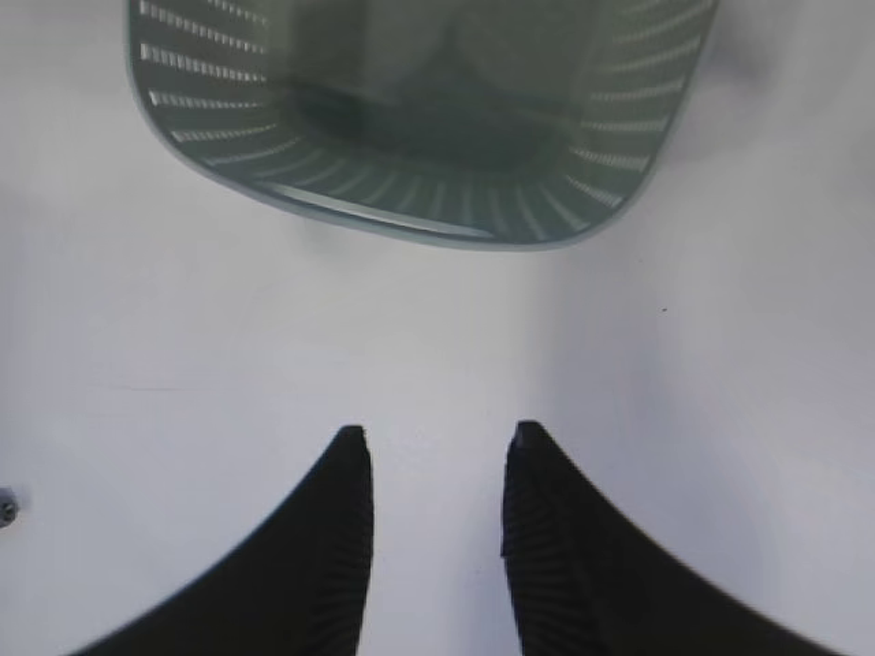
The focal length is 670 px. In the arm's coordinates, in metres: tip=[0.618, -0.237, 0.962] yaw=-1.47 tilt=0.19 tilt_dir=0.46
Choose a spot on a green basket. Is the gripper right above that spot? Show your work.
Green basket: pixel (398, 205)
Spot straight below the gripper: (452, 267)
Offset right in the image ~ -0.017 m
Offset up in the image ~ 0.031 m
Image right, in the arm's axes = (cos(yaw), sin(yaw)) = (cos(-1.47), sin(-1.47)) = (0.101, -0.995)
Image up, in the arm's axes = (-sin(yaw), cos(yaw)) = (0.995, 0.101)
Move = offset right * image right + offset up * image up = -0.017 * (0.101, -0.995) + 0.031 * (0.995, 0.101) = (0.029, 0.020) m
New position = tip + move = (0.618, -0.237) + (0.029, 0.020) = (0.647, -0.217) m
Length of the move = sqrt(0.029**2 + 0.020**2) = 0.035 m
Lined up (within 0.02 m)? 0.035 >= 0.02, so no
